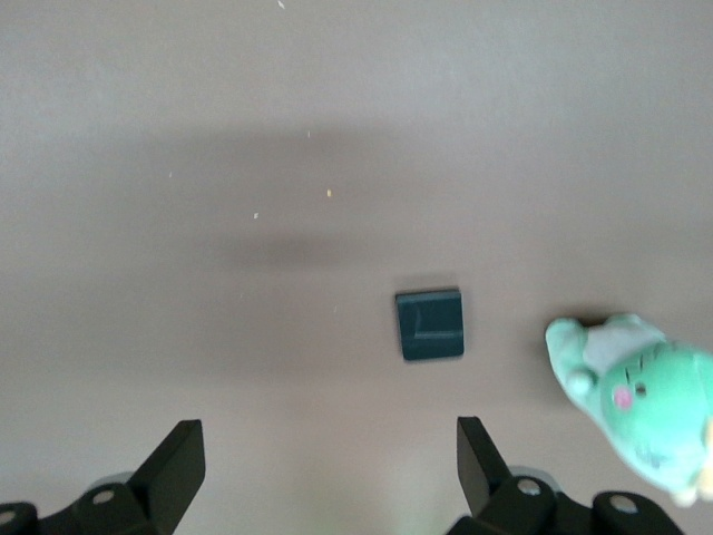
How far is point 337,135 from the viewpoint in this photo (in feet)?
1.400

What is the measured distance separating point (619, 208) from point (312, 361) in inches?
14.79

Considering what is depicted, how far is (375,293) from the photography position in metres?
0.486

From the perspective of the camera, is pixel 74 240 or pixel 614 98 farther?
pixel 74 240

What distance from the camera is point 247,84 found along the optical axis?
415mm

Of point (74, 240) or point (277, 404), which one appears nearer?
point (74, 240)

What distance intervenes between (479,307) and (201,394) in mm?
364

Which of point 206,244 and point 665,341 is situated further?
point 206,244

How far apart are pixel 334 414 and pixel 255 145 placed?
1.110 feet

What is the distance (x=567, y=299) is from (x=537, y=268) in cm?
5.2

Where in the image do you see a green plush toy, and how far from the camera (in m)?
(640, 401), 0.339 m

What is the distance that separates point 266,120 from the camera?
42.6 cm

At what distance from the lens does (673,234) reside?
17.31 inches

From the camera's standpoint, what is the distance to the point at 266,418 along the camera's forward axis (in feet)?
1.831

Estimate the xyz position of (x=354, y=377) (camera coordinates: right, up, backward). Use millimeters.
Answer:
(-5, -132, -527)

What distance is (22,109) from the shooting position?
0.437 m

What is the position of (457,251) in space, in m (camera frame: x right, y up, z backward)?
(0.105, 0.019, -0.462)

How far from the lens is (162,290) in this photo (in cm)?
50.1
